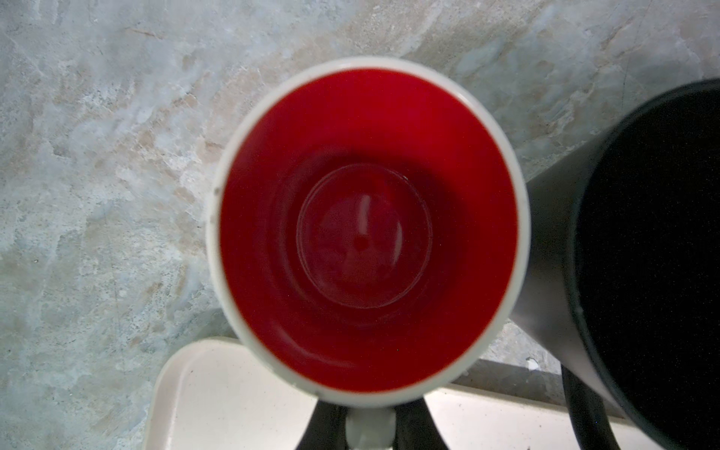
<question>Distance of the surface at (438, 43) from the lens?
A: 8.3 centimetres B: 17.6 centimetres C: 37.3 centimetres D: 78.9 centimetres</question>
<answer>B: 17.6 centimetres</answer>
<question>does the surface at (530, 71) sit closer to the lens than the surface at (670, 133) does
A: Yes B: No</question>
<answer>B: No</answer>
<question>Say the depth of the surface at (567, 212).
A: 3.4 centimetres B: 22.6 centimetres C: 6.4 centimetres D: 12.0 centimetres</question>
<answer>C: 6.4 centimetres</answer>
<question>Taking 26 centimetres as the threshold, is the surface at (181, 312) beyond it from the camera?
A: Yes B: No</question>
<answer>B: No</answer>
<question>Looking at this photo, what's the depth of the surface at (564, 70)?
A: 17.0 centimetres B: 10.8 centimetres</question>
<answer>A: 17.0 centimetres</answer>
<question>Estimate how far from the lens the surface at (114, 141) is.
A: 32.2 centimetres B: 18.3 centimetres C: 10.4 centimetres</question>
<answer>B: 18.3 centimetres</answer>
